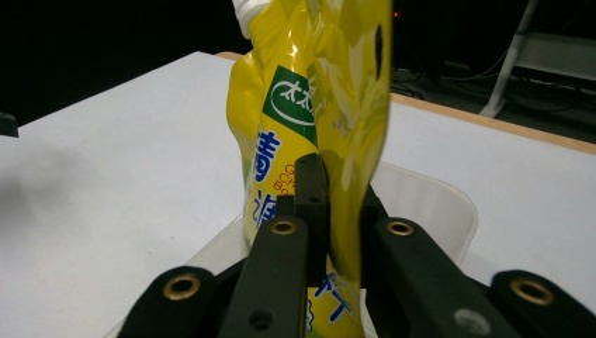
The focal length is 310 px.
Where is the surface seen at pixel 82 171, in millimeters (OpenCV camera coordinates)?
(-269, 3, 379)

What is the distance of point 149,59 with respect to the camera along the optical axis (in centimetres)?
101.7

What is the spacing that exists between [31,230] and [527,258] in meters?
0.459

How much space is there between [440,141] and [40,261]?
1.397 feet

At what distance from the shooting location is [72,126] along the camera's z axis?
0.471m

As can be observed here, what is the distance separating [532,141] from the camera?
33.6cm

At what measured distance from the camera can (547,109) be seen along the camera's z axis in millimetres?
1559

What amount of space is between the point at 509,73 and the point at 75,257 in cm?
168.0

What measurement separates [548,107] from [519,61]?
411 mm

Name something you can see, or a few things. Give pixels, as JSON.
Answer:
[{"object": "pouch", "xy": [319, 99]}]

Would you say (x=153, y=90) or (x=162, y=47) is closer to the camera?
(x=153, y=90)

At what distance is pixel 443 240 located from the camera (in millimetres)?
188

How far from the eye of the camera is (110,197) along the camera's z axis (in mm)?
336

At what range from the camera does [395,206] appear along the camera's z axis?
20.2cm

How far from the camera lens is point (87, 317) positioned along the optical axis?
0.770ft

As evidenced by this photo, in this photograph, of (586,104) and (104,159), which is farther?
(586,104)

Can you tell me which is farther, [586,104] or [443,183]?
[586,104]

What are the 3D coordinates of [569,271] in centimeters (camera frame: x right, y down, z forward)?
(20.2, 7.6, 22.5)
